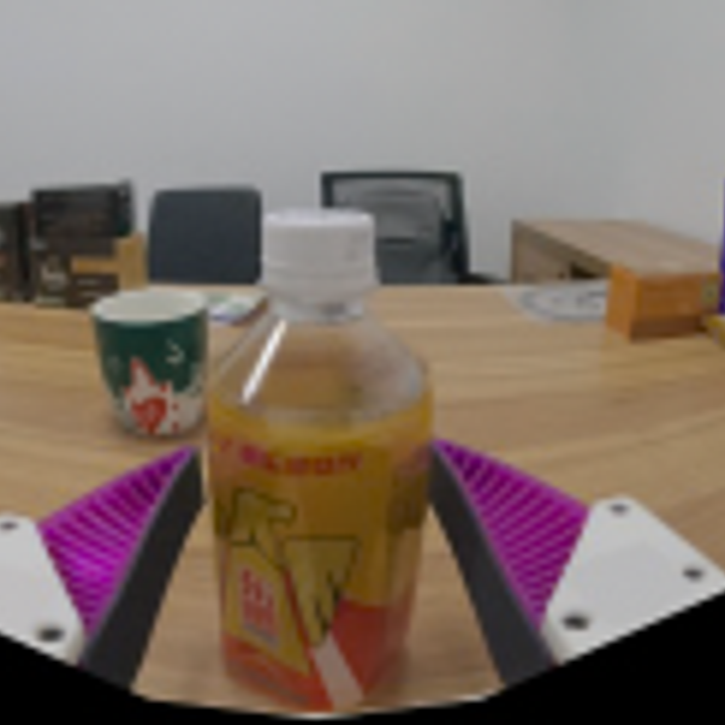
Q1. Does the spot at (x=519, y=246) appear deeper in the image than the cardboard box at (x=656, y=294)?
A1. Yes

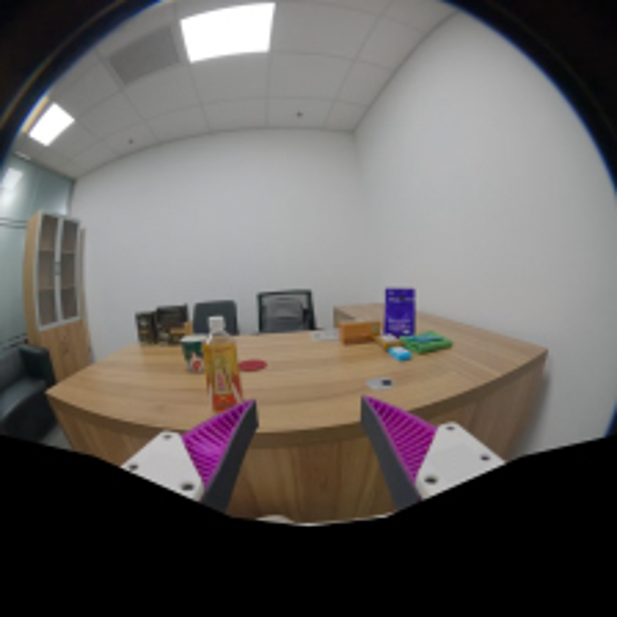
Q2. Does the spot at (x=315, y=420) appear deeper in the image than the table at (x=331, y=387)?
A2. No

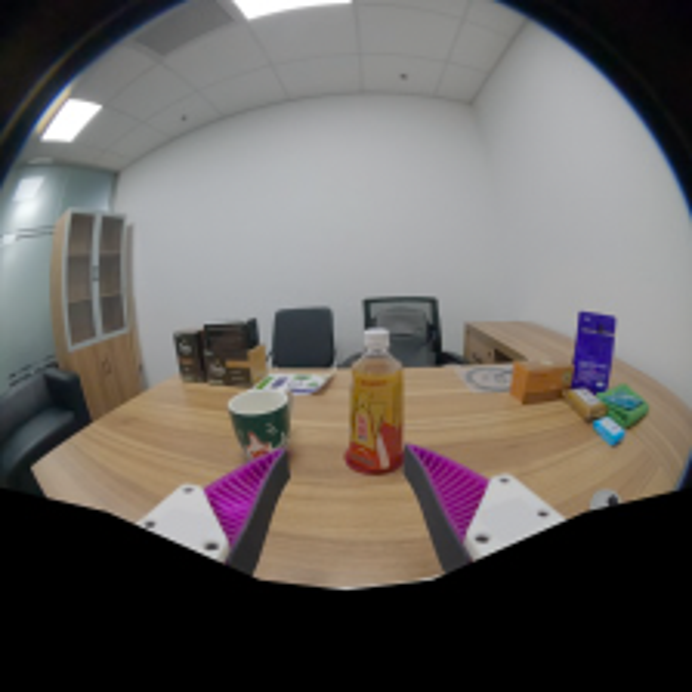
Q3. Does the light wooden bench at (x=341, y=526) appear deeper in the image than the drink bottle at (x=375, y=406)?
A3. No

